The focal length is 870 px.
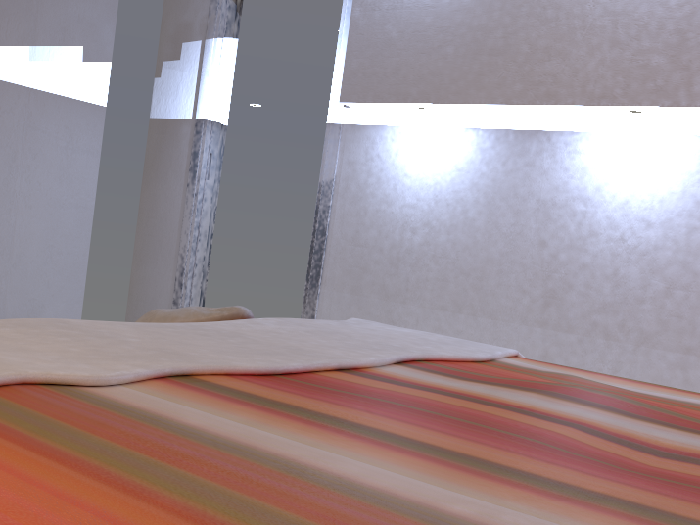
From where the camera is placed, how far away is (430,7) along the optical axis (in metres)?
3.85

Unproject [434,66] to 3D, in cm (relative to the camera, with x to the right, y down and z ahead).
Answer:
(36, -85, 382)

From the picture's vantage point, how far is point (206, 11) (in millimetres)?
4940

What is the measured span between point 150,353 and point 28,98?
3484 millimetres

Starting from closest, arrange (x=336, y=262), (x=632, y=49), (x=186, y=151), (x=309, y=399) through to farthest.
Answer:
(x=309, y=399) < (x=632, y=49) < (x=336, y=262) < (x=186, y=151)

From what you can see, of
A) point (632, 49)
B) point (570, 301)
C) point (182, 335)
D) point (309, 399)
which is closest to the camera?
point (309, 399)

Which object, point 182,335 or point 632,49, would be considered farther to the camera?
point 632,49

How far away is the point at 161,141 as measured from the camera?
5.09 metres

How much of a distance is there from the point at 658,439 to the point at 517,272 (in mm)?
2403

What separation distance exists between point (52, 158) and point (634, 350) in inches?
122

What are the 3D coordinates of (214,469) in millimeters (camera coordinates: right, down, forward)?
(-135, 207, 857)

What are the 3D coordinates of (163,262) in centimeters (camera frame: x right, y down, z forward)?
(-109, 0, 502)

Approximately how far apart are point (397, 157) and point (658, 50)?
1.28 meters

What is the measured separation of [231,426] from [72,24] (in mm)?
4103

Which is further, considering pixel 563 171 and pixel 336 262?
pixel 336 262

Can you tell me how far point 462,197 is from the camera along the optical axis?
13.0 feet

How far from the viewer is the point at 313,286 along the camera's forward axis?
4385mm

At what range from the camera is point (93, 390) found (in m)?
1.15

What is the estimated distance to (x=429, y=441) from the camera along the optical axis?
1109mm

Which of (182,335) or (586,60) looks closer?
(182,335)

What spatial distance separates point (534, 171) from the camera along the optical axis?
3768 millimetres

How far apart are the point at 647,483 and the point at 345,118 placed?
11.3 feet

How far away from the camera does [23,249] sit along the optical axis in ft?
14.9
